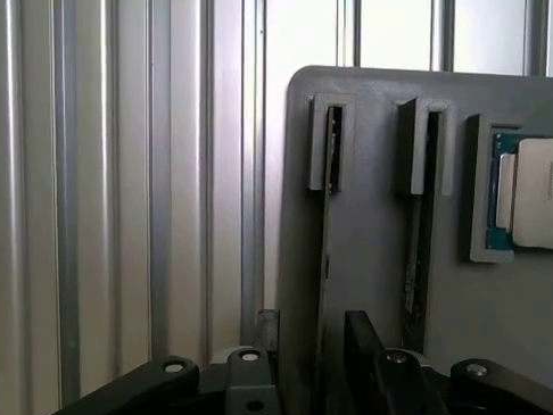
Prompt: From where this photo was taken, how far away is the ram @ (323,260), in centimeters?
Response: Its depth is about 17.5 centimeters.

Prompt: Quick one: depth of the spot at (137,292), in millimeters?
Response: About 192 millimeters.

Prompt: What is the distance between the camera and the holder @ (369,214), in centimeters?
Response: Close to 18.4 centimeters.

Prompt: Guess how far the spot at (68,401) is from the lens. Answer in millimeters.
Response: Roughly 195 millimeters.

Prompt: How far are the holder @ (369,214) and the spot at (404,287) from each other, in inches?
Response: About 1.3 inches apart.

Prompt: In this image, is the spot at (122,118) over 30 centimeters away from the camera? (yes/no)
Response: No

